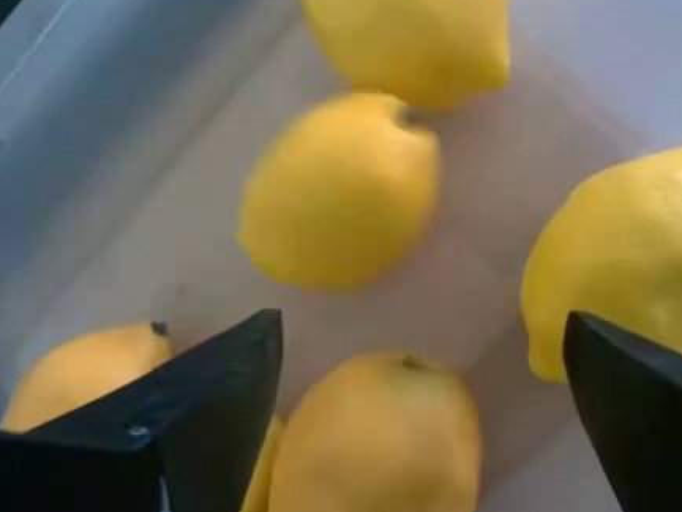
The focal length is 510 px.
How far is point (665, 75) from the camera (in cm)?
16.2
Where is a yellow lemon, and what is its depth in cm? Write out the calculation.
Pixel: (406, 10)
Edge pixels: (313, 30), (507, 30)
Apparent size = 507 − 313 = 194 px
True size ≈ 5.5 cm
Distance = focal length × true size / apparent size = 510 × 5.5 / 194 = 14.5 cm
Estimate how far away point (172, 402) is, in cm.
6.6
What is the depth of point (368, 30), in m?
0.139
